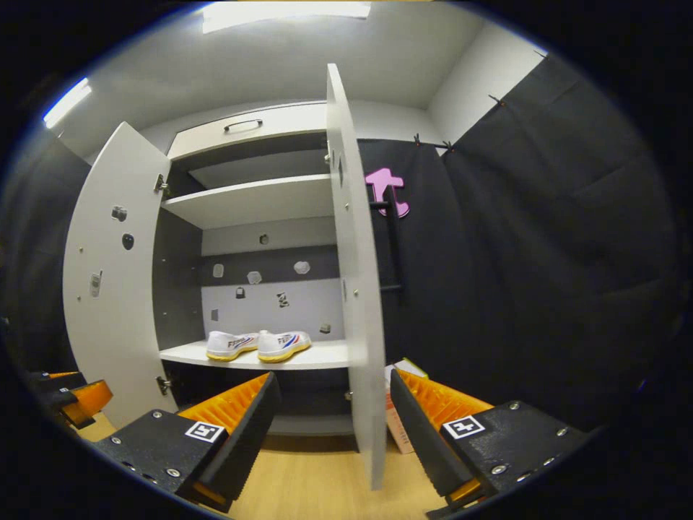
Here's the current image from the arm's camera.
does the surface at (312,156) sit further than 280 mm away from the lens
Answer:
yes
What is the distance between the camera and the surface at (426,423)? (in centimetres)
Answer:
7.7 cm from the camera.
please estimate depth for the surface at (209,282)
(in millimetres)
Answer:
Its depth is about 713 mm.
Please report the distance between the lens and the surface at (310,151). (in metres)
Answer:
It's 0.623 m away.
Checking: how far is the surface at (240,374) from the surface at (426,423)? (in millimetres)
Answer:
Just about 786 mm.
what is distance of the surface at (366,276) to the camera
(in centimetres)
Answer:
The surface at (366,276) sits about 19.0 cm away.
